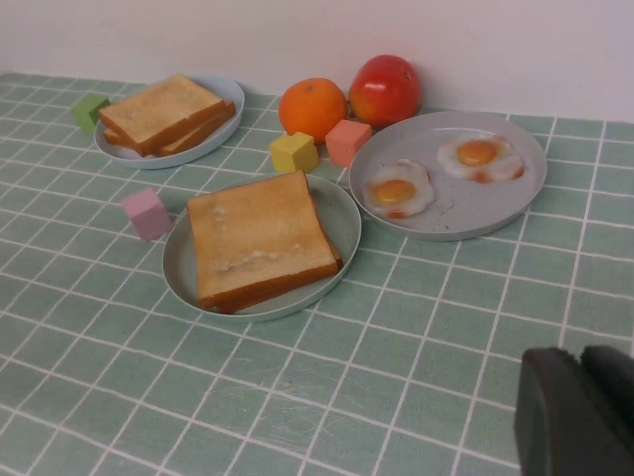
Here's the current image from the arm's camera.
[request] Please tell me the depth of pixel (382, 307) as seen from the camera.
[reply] 49.5 centimetres.
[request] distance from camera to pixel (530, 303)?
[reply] 46.8 centimetres.
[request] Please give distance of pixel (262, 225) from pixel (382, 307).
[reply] 12.7 centimetres.
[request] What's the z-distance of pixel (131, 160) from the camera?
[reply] 70.2 centimetres.
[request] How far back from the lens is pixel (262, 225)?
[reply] 52.8 centimetres.
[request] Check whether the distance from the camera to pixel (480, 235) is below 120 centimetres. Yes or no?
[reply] Yes.
